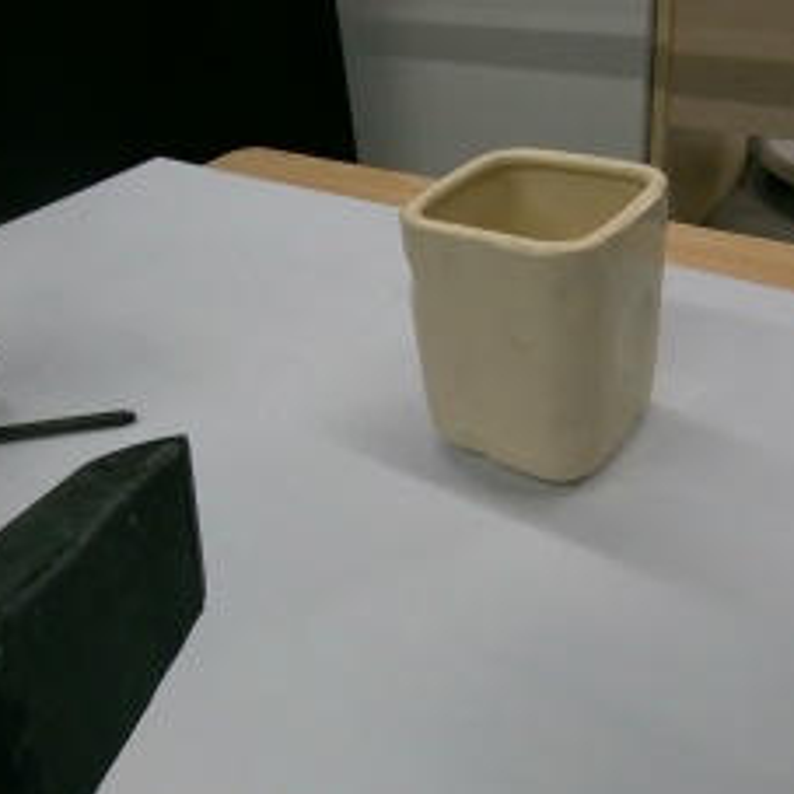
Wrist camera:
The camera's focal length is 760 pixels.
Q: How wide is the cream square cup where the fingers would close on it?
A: 9.6 centimetres
